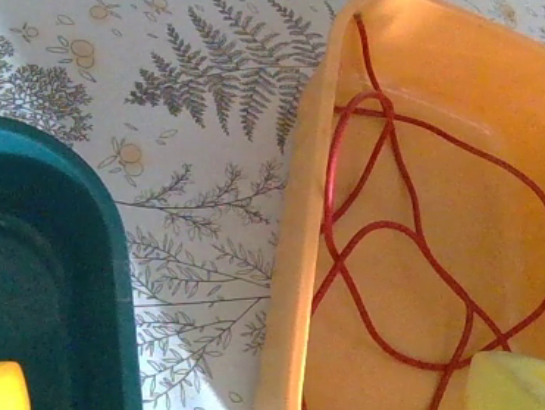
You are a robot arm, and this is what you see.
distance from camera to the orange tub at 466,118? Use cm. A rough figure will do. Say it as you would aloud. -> Thirty-four centimetres
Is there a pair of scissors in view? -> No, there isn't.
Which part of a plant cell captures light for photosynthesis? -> The chloroplast
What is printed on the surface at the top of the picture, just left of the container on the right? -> It is a drawing of fern leaves.
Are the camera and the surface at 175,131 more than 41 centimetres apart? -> No
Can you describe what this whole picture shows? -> Two plastic tubs, a dark teal one on the left and an orange one on the right, sit on a pale surface printed with ferns and other plants. A long red cord lies in loops inside the orange tub, with a pale yellow object near its lower right. Part of a bright yellow object shows at the lower left, in the teal tub.
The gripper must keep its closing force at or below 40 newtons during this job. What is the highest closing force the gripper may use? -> The gripper may use at most 40 newtons.
